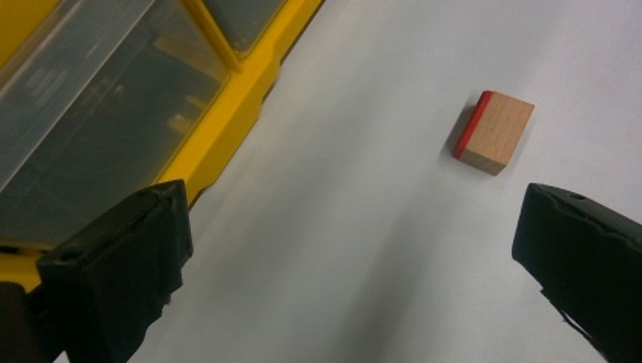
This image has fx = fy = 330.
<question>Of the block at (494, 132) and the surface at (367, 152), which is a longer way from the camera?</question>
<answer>The surface at (367, 152)</answer>
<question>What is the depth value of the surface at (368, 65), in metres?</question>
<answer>Roughly 0.197 metres</answer>
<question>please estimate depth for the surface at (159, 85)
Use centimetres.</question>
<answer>Roughly 13.9 centimetres</answer>
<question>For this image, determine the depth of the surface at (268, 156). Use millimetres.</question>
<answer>Roughly 189 millimetres</answer>
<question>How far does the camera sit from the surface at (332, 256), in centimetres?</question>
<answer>Roughly 16.6 centimetres</answer>
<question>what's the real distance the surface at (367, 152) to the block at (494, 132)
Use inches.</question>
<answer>Roughly 2.5 inches</answer>
